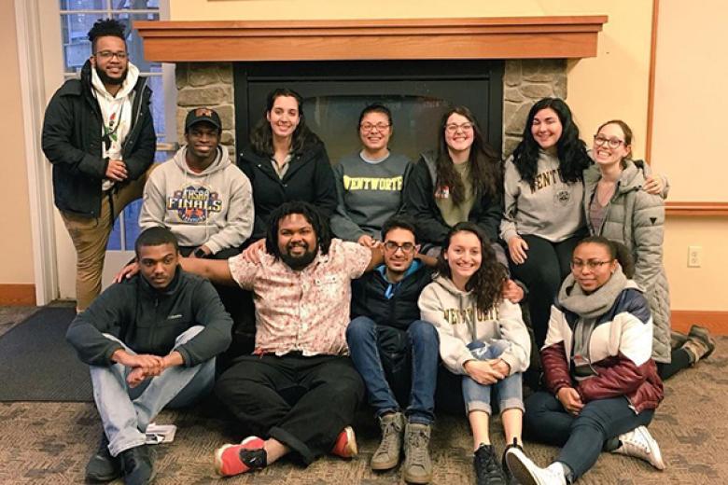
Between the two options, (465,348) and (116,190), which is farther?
(116,190)

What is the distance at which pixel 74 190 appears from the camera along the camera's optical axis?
341cm

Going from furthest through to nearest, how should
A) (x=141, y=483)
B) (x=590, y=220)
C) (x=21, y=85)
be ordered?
(x=21, y=85)
(x=590, y=220)
(x=141, y=483)

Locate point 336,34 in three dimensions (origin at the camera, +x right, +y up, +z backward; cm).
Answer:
(-12, 89, -343)

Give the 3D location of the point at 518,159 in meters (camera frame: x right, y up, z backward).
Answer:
(0.64, 0.34, -3.30)

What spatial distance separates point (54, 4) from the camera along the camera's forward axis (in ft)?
13.5

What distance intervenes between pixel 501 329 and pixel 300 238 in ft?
2.48

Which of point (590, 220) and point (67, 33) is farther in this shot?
point (67, 33)

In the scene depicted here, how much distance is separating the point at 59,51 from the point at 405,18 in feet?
6.11

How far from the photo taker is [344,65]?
3.58 meters

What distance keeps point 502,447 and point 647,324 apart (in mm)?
623

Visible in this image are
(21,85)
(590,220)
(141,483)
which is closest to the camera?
(141,483)

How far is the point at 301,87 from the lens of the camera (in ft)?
11.8

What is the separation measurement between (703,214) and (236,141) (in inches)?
85.8

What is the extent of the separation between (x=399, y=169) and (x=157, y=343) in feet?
4.10

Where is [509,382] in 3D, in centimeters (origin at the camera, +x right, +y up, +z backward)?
(47, -45, -259)

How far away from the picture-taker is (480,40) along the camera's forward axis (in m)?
3.42

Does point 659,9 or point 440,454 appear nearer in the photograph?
point 440,454

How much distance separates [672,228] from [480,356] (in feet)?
5.21

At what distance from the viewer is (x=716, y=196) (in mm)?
3719

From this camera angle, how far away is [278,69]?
3592 mm

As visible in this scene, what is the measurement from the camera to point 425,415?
259 centimetres

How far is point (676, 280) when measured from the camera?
3799 millimetres
